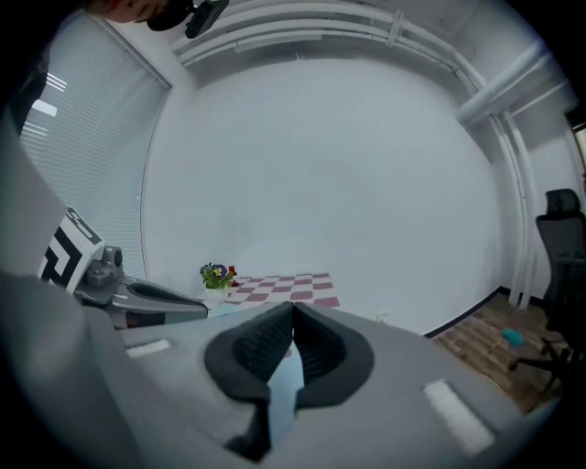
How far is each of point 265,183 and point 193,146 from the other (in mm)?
728

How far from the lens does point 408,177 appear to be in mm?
684

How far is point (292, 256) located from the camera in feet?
2.500

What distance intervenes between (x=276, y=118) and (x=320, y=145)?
37.0cm

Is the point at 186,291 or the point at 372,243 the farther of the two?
the point at 186,291

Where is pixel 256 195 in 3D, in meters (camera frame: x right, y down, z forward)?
(-0.225, -0.240, 0.777)

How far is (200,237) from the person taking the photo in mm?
822

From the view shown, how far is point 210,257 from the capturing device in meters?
0.819

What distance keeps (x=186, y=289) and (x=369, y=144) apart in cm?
157.3

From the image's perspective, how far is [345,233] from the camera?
731 millimetres

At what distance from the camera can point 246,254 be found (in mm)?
791

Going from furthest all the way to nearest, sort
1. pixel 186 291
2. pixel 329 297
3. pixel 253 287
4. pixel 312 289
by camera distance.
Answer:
pixel 186 291, pixel 253 287, pixel 312 289, pixel 329 297

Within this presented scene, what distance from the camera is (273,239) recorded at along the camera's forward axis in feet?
2.533

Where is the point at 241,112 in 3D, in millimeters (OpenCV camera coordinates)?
(-397, -914, 775)

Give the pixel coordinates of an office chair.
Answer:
(558, 230)

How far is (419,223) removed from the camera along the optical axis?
2.244 ft

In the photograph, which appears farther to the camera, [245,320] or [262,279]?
[262,279]

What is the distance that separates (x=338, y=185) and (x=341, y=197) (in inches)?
2.76
